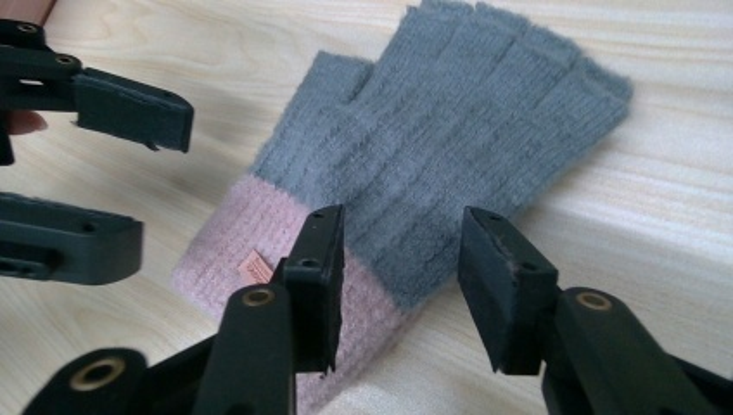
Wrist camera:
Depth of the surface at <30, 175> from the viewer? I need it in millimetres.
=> About 261 mm.
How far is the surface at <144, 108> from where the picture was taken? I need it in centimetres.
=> 14.9 cm from the camera.
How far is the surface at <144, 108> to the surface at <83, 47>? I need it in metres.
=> Close to 0.188 m.
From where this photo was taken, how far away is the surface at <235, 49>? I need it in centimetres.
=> I'd say 21.2 cm.
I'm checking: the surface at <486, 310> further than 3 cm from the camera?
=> yes
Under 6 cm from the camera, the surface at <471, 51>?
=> no
